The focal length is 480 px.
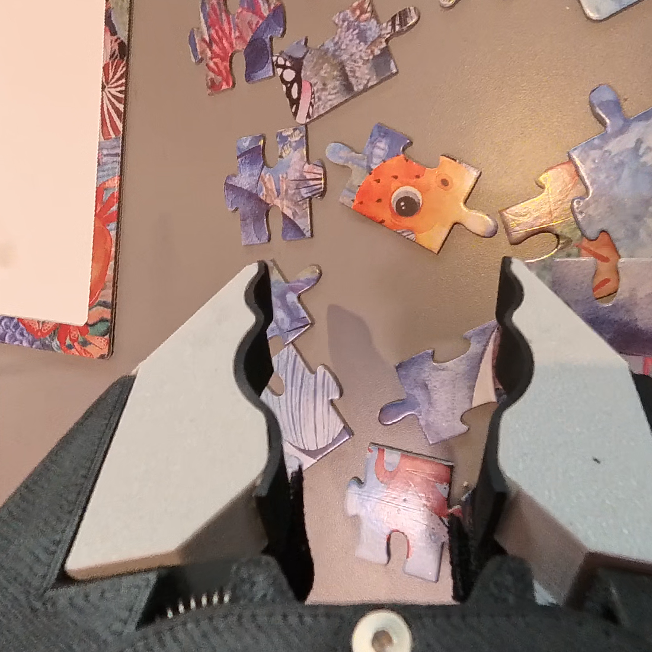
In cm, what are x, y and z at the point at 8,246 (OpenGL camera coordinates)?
(-16.6, 4.3, -28.0)

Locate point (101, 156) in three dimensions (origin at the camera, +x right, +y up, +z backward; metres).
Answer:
(-0.106, 0.084, -0.248)

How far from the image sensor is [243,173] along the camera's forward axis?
0.21 metres

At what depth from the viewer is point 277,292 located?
0.21 metres

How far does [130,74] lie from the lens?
0.24 m

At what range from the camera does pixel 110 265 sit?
0.25 metres

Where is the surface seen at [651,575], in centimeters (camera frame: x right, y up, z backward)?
(4.1, -3.1, -5.5)

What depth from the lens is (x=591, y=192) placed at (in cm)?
15.1

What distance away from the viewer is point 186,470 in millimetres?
76

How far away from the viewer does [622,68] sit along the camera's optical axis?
14.6 centimetres

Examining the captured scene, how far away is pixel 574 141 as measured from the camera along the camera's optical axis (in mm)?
155

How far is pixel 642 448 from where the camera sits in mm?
69
